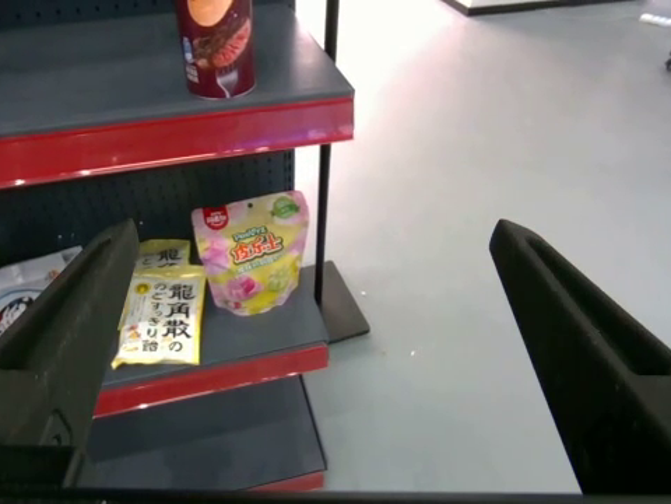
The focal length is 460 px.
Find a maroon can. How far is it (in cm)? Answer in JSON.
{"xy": [214, 20], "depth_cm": 38.3}
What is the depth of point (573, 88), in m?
2.631
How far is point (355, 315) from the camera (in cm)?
144.9
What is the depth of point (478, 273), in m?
1.657
